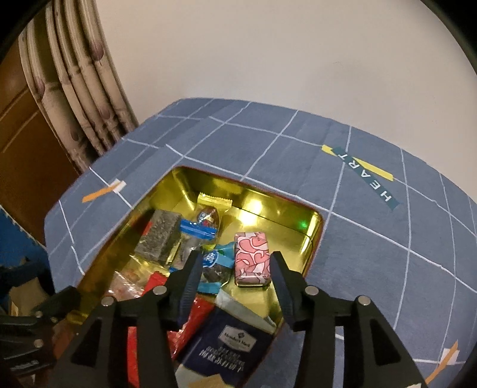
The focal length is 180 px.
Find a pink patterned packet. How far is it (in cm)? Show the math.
Pixel: (252, 258)
Endpoints: (251, 232), (252, 287)
Size in pixels = sqrt((252 - 251)**2 + (287 - 232)**2) = 55 px
Actual size ~ 5.0 cm
Depth = focal length * actual size / size in pixels = 180 * 5.0 / 55 = 16.4 cm
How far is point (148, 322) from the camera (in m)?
0.052
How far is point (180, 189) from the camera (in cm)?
22.9
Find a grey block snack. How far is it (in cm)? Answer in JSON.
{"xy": [159, 238], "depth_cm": 17.7}
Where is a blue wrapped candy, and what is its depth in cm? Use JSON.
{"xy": [215, 265], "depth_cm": 15.3}
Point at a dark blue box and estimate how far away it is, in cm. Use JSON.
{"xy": [232, 349], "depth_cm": 11.0}
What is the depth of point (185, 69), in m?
0.438
